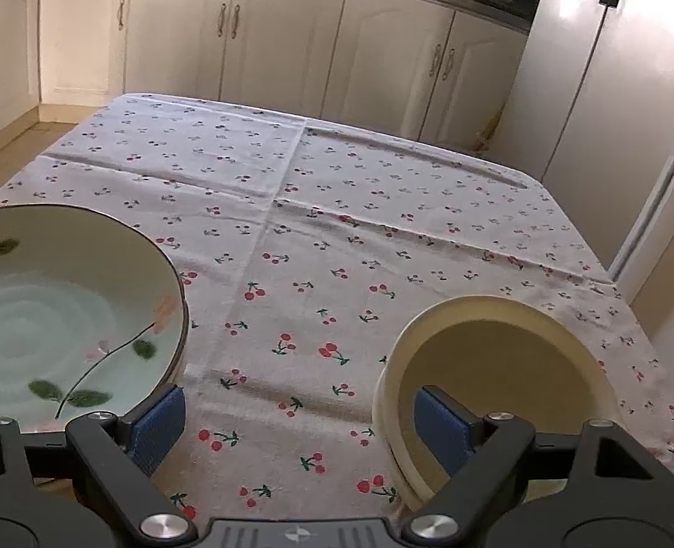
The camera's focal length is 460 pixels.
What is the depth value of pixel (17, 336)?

16.3 centimetres

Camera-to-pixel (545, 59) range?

99.6 centimetres

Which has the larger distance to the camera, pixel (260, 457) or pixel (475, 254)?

Pixel (475, 254)

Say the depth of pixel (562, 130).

89.9 centimetres

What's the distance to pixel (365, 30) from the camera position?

131.3 centimetres

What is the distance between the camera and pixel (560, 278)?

35.3 centimetres

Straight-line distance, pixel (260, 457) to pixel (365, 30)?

141.7 centimetres

